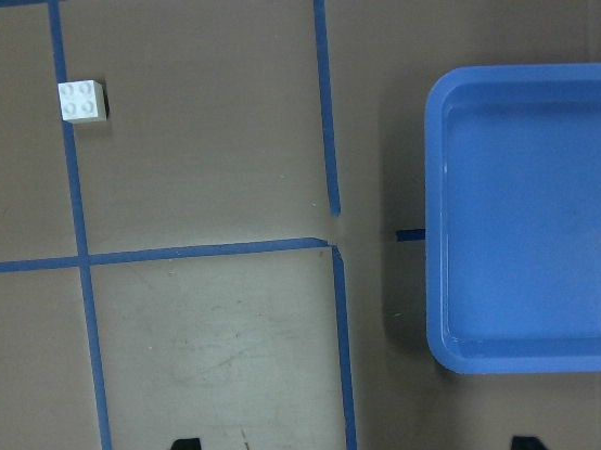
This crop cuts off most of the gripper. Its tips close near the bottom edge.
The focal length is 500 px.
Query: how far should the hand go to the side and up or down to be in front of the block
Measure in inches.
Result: left 8.8 inches; up 6.7 inches
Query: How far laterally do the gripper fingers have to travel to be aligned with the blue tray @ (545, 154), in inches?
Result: right 7.5 inches
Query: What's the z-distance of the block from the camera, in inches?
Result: 17.5 inches
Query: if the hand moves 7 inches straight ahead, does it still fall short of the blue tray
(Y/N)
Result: Y
